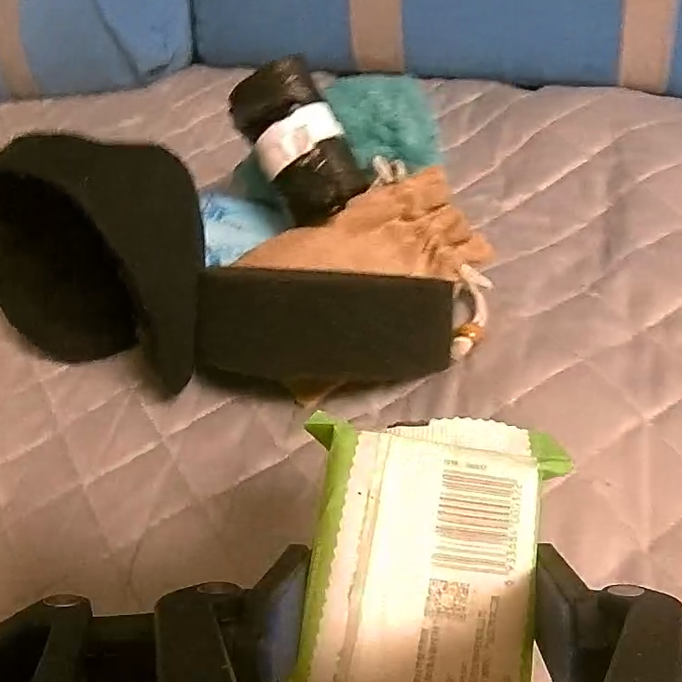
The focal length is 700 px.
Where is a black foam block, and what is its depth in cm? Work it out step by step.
Location: (272, 324)
Edge pixels: (198, 321), (452, 334)
Apparent size = √((452 - 198)² + (334 - 321)²) = 254 px
Physical size ≈ 11.0 cm
Depth = focal length × physical size / apparent size = 700 × 11.0 / 254 = 30.3 cm
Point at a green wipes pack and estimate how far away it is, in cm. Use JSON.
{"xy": [417, 635], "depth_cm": 12.5}
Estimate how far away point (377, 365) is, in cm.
29.1
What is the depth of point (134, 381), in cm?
33.4
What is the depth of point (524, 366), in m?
0.323
